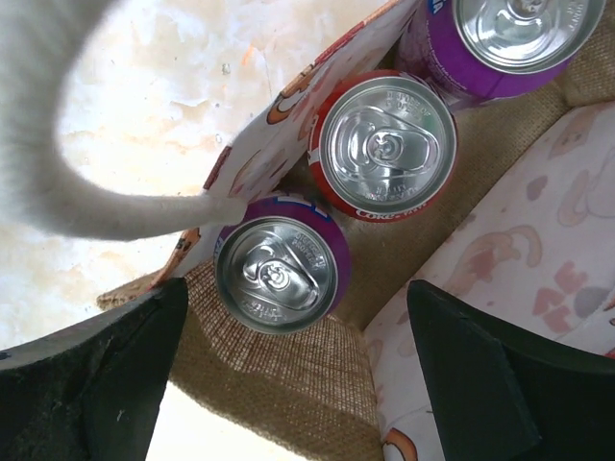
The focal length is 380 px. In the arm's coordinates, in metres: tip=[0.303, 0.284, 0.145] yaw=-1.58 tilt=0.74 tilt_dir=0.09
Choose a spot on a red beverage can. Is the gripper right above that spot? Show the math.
Red beverage can: at (382, 139)
Going straight down, the gripper lands at: (300, 277)
Error right in the picture ≈ 0.031 m
Error up in the picture ≈ 0.056 m
Picture right, in the arm's axes = (cos(yaw), sin(yaw)) = (cos(-1.58), sin(-1.58)) = (-0.009, -1.000)
Picture up, in the arm's axes = (-sin(yaw), cos(yaw)) = (1.000, -0.009)
Move = error right · picture right + error up · picture up = 0.031 · (-0.009, -1.000) + 0.056 · (1.000, -0.009) = (0.056, -0.032) m
Goal = tip + move = (0.303, 0.284) + (0.056, -0.032) = (0.359, 0.252) m
Distance to move = √(0.056² + (-0.032)²) = 0.064 m
Lined up (within 0.02 m)? 0.064 ≥ 0.02, so no
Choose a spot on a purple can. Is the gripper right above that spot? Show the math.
Purple can: at (483, 52)
Going straight down, the gripper lands at: (300, 277)
Error right in the picture ≈ 0.069 m
Error up in the picture ≈ 0.090 m
Picture right, in the arm's axes = (cos(yaw), sin(yaw)) = (cos(-1.58), sin(-1.58)) = (-0.009, -1.000)
Picture up, in the arm's axes = (-sin(yaw), cos(yaw)) = (1.000, -0.009)
Move = error right · picture right + error up · picture up = 0.069 · (-0.009, -1.000) + 0.090 · (1.000, -0.009) = (0.089, -0.070) m
Goal = tip + move = (0.303, 0.284) + (0.089, -0.070) = (0.392, 0.214) m
Distance to move = √(0.089² + (-0.070)²) = 0.113 m
Lined up (within 0.02 m)? 0.113 ≥ 0.02, so no
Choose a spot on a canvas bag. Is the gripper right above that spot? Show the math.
Canvas bag: at (300, 388)
Going straight down, the gripper lands at: (300, 277)
Error right in the picture ≈ 0.000 m
Error up in the picture ≈ -0.046 m
Picture right, in the arm's axes = (cos(yaw), sin(yaw)) = (cos(-1.58), sin(-1.58)) = (-0.009, -1.000)
Picture up, in the arm's axes = (-sin(yaw), cos(yaw)) = (1.000, -0.009)
Move = error right · picture right + error up · picture up = 0.000 · (-0.009, -1.000) + (-0.046) · (1.000, -0.009) = (-0.046, 0.000) m
Goal = tip + move = (0.303, 0.284) + (-0.046, 0.000) = (0.257, 0.284) m
Distance to move = √((-0.046)² + 0.000²) = 0.046 m
Lined up (within 0.02 m)? 0.046 ≥ 0.02, so no
